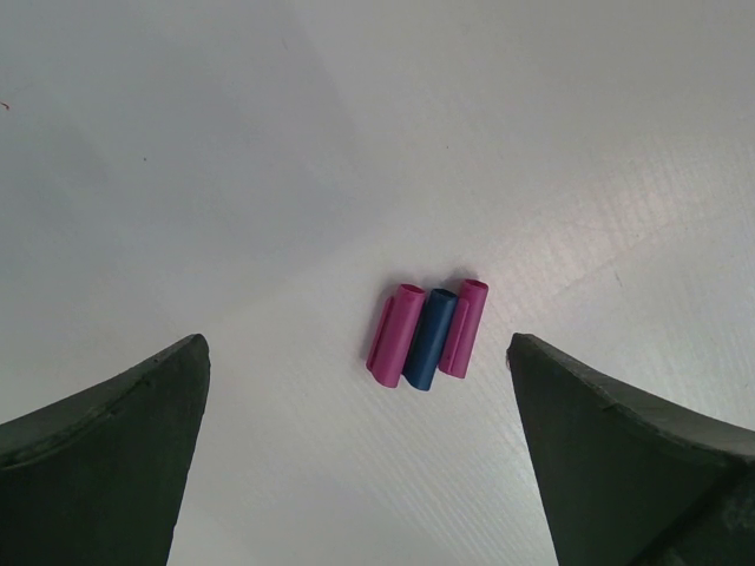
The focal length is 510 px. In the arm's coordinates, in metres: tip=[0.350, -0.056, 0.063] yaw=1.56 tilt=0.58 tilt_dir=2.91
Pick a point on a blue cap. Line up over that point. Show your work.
Blue cap: pixel (441, 303)
Going straight down, the gripper lands at: (343, 288)
Offset right in the image ≈ 0.038 m
Offset up in the image ≈ -0.006 m
Image right, in the arm's axes = (cos(yaw), sin(yaw)) = (cos(1.56), sin(1.56)) = (0.011, 1.000)
Image up, in the arm's axes = (-sin(yaw), cos(yaw)) = (-1.000, 0.011)
Move = offset right × image right + offset up × image up = 0.038 × (0.011, 1.000) + (-0.006) × (-1.000, 0.011) = (0.006, 0.038) m
New position = tip + move = (0.350, -0.056) + (0.006, 0.038) = (0.356, -0.018) m
Length of the move = √(0.006² + 0.038²) = 0.038 m
Lined up before the move (within 0.02 m)? 0.038 ≥ 0.02, so no
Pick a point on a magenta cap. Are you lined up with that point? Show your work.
Magenta cap: pixel (399, 315)
Going straight down, the gripper lands at: (343, 288)
Offset right in the image ≈ 0.021 m
Offset up in the image ≈ -0.010 m
Image right, in the arm's axes = (cos(yaw), sin(yaw)) = (cos(1.56), sin(1.56)) = (0.011, 1.000)
Image up, in the arm's axes = (-sin(yaw), cos(yaw)) = (-1.000, 0.011)
Move = offset right × image right + offset up × image up = 0.021 × (0.011, 1.000) + (-0.010) × (-1.000, 0.011) = (0.010, 0.021) m
New position = tip + move = (0.350, -0.056) + (0.010, 0.021) = (0.360, -0.035) m
Length of the move = √(0.010² + 0.021²) = 0.023 m
Lined up (within 0.02 m)? 0.023 ≥ 0.02, so no
